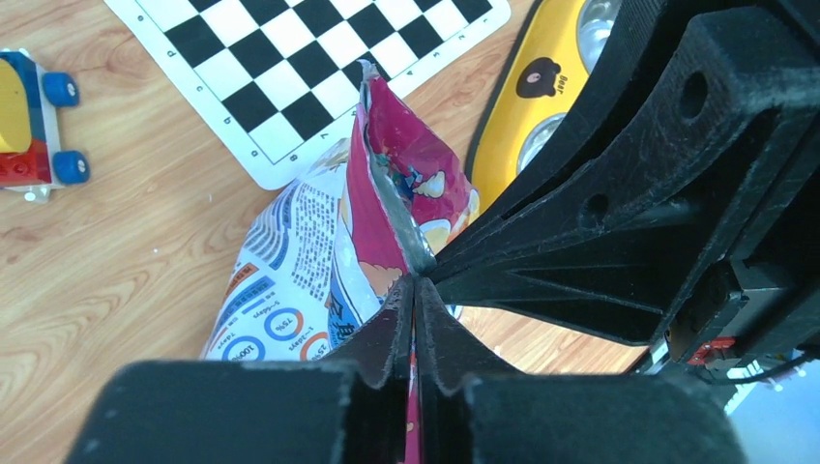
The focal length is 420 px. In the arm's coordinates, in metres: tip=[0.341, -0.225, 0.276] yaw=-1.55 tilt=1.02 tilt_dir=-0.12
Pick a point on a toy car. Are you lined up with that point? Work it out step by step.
Toy car: pixel (41, 168)
Going straight down, the gripper lands at: (352, 282)
Offset right in the picture ≈ -0.239 m
Offset up in the picture ≈ 0.082 m
Picture right, in the arm's axes = (cos(yaw), sin(yaw)) = (cos(-1.55), sin(-1.55)) = (0.021, -1.000)
Picture up, in the arm's axes = (-sin(yaw), cos(yaw)) = (1.000, 0.021)
Move = offset right · picture right + offset up · picture up = -0.239 · (0.021, -1.000) + 0.082 · (1.000, 0.021) = (0.077, 0.241) m
New position = tip + move = (0.341, -0.225) + (0.077, 0.241) = (0.418, 0.016) m
Distance to move = √(0.077² + 0.241²) = 0.253 m
Lined up (within 0.02 m)? 0.253 ≥ 0.02, so no
